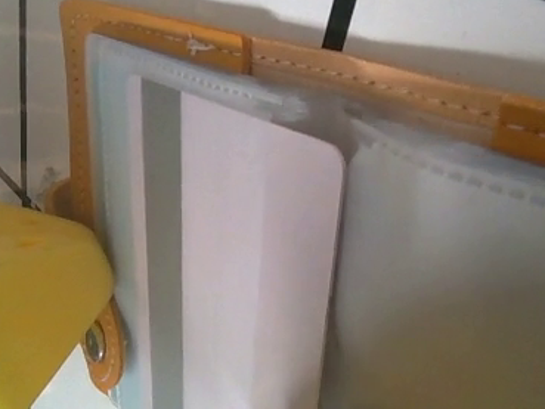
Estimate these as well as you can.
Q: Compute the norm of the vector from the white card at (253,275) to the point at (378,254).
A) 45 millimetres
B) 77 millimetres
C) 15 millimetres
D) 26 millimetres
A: D)
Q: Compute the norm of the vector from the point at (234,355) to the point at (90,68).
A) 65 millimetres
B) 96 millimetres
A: A)
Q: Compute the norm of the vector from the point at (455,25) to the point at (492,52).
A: 6 millimetres
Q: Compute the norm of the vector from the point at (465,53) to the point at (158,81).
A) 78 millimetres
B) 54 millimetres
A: B)
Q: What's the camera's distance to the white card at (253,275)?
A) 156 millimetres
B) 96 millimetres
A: B)
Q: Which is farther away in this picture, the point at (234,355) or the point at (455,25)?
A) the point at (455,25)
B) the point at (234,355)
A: B)
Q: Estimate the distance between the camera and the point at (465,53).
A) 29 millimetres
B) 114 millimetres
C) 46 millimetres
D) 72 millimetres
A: D)
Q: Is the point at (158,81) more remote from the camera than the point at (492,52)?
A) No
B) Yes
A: B)
